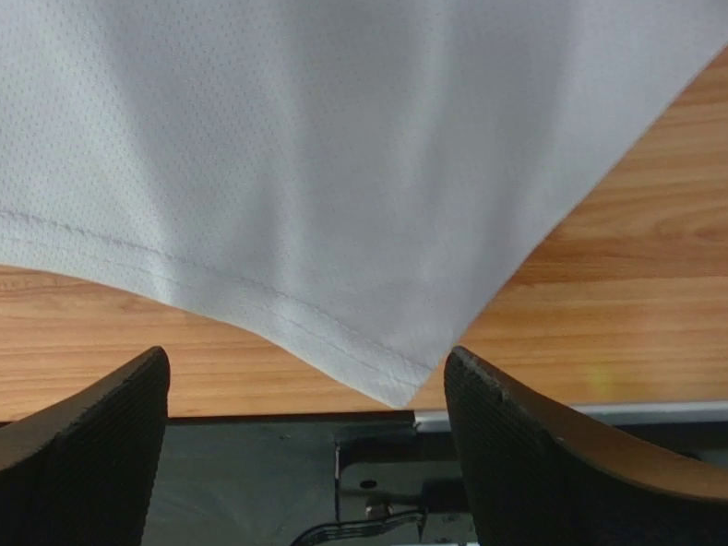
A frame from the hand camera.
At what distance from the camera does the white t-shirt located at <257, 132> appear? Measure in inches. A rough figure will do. 5 in
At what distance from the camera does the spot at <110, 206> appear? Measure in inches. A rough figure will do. 5 in
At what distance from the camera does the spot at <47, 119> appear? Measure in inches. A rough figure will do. 5 in
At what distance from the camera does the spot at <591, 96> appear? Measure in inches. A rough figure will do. 5 in
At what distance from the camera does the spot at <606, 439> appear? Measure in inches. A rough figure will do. 4 in
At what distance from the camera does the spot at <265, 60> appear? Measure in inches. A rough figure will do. 4 in
